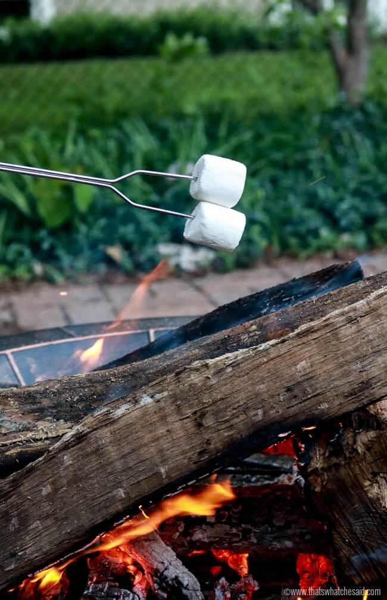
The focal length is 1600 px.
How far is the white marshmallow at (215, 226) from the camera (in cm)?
95.6
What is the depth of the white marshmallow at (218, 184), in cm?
95.8
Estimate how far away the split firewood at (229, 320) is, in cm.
109.8
